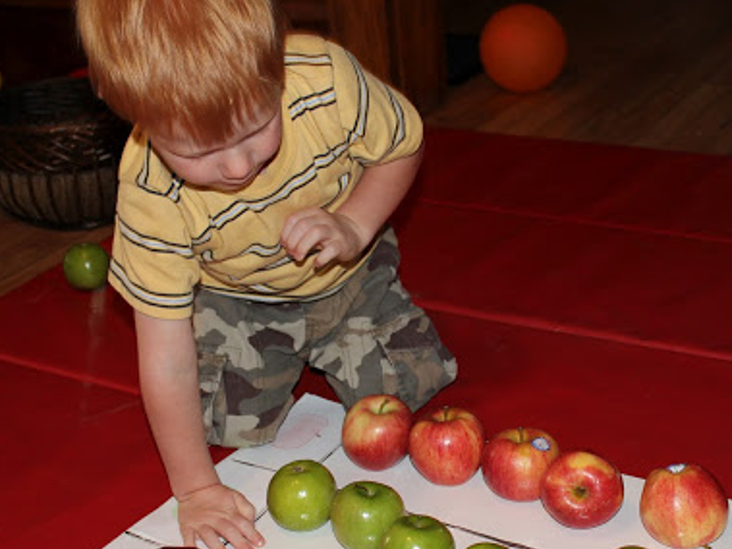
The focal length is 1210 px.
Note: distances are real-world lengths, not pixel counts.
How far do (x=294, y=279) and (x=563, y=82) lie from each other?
1851 mm

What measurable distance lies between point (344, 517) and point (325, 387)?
1.63 ft

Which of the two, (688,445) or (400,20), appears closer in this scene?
(688,445)

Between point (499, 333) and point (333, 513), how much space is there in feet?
1.97

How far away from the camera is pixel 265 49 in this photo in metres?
1.31

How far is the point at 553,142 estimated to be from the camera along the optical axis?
2.83m

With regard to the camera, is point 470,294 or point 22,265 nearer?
point 470,294

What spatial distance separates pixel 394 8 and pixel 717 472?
1.90 m

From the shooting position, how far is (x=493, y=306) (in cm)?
209

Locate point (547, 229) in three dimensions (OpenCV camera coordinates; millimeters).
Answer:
(354, -88, 2351)

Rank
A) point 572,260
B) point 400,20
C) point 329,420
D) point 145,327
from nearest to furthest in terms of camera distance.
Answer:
point 145,327 → point 329,420 → point 572,260 → point 400,20

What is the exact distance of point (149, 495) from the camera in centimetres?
167

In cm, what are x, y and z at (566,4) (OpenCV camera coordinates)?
(68, -92, 413)

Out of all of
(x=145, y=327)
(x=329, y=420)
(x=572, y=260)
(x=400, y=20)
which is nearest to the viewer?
(x=145, y=327)

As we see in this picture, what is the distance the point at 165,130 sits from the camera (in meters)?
1.30

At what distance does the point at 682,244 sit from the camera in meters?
2.24

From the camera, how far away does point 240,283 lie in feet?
5.60

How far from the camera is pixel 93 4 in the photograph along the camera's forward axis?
1.31 m

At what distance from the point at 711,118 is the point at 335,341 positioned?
4.96 ft

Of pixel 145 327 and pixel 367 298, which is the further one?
pixel 367 298

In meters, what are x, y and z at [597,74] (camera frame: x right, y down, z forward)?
(0.65, -0.56, 3.39)

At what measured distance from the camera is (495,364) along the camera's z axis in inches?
75.2

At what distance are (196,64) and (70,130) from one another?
138cm
